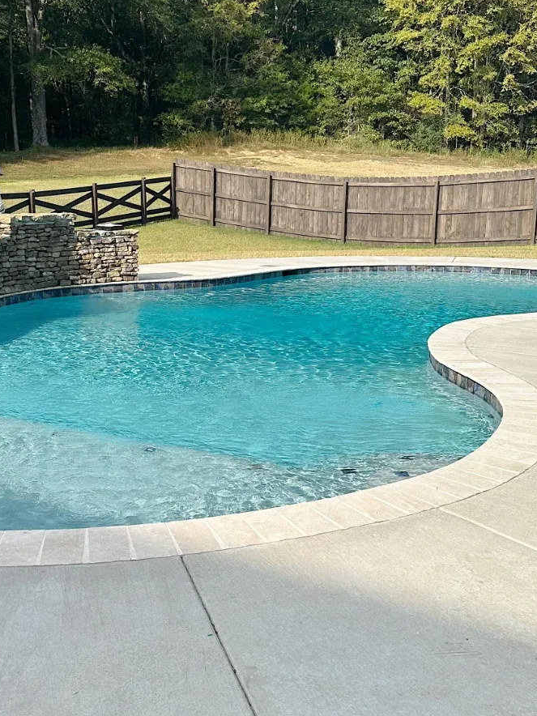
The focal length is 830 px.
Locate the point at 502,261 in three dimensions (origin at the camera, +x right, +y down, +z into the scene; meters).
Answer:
(4.77, -1.99, 17.19)

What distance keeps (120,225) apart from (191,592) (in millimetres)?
19147

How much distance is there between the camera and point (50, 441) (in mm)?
7291

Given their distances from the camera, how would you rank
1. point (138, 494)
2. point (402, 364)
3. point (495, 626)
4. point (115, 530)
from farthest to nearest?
point (402, 364), point (138, 494), point (115, 530), point (495, 626)

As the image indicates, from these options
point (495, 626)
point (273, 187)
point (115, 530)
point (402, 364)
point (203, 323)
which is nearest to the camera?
point (495, 626)

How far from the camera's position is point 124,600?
366cm

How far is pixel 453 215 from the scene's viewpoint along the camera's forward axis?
21.0 m

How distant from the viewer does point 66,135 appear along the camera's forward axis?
47231mm

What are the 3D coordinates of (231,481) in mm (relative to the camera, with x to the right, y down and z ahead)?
(-298, 966, 6492)

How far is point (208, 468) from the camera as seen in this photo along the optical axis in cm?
677

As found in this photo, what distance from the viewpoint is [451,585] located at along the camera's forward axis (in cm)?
389

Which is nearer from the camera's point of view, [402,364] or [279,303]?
[402,364]

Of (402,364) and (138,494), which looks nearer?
(138,494)

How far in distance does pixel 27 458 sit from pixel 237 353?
420cm

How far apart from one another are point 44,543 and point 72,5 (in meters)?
40.1

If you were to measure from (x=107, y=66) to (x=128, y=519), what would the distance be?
38029mm

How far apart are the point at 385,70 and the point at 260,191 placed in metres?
27.5

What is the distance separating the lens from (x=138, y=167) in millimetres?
36245

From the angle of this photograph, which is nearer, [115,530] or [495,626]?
[495,626]

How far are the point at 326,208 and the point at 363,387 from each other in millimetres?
13094

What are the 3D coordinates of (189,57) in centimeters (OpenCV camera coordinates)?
(-426, -1617, 4403)

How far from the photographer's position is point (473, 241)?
21011mm

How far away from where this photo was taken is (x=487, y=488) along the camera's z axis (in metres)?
5.17
